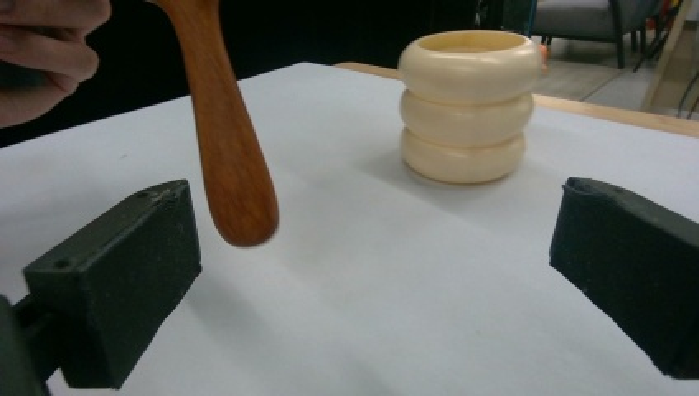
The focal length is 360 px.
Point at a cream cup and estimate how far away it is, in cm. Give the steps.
Pixel: (469, 98)
Edges: (399, 107), (533, 107)
Apparent size = 533 - 399 = 134 px
Actual size: about 9.8 cm
Distance from the camera = focal length * actual size / apparent size = 360 * 9.8 / 134 = 26.3 cm
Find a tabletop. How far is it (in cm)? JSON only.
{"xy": [396, 289], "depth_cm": 20.4}
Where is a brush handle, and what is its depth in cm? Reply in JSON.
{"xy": [225, 139], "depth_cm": 14.8}
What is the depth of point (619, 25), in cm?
261.4
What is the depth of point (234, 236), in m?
0.152
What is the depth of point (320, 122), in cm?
41.9
